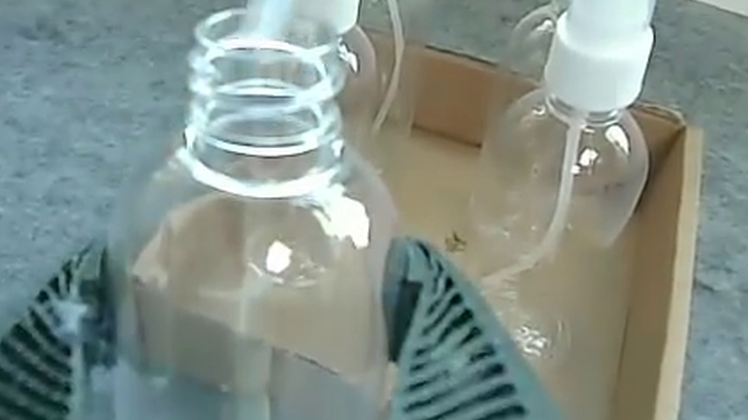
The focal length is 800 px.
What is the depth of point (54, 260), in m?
0.291
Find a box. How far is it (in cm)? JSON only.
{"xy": [622, 378], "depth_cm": 25.3}
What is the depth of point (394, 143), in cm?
32.2
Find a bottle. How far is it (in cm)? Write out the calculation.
Pixel: (250, 244)
Opposite edges: (111, 273), (383, 273)
Size in pixels = 383 − 111 = 272 px
True size ≈ 3.6 cm
Depth = focal length × true size / size in pixels = 800 × 3.6 / 272 = 10.6 cm
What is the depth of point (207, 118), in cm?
10.2
